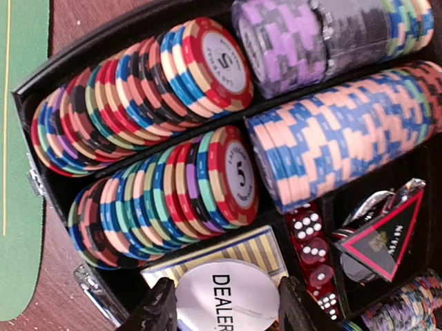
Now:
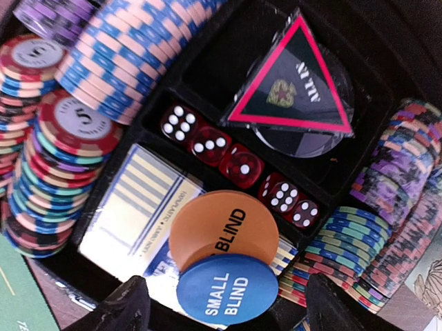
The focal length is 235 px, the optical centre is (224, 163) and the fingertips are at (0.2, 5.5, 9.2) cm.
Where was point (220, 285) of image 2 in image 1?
out of view
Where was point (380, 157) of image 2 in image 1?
[394, 303]
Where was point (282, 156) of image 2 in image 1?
[342, 273]
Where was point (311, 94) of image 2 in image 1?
[390, 248]
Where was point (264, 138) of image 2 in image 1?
[343, 259]
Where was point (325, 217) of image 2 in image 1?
[338, 323]
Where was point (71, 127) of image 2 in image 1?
[234, 189]
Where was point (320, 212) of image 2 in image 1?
[337, 319]
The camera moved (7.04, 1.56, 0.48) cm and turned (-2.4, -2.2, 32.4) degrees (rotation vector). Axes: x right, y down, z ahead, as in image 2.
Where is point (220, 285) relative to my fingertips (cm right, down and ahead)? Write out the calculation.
In image 1: out of view, so can't triangulate
Depth ≈ 9.6 cm
Right of the camera ≈ -0.2 cm
Down from the camera ≈ 5.5 cm
From the fingertips = (right, down, depth) − fingertips = (-0.2, 5.5, 9.6) − (0.2, 5.5, 9.2) = (-0.4, 0.0, 0.4) cm
Is that point where the fingertips would close? yes
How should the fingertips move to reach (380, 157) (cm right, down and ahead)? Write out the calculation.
In image 1: (394, 303)
Lens distortion: too large to triangulate
Depth ≈ 10.2 cm
Right of the camera ≈ 8.0 cm
Down from the camera ≈ -0.3 cm
From the fingertips = (right, down, depth) − fingertips = (8.0, -0.3, 10.2) − (0.2, 5.5, 9.2) = (7.8, -5.8, 1.0) cm
Is that point where the fingertips would close? no
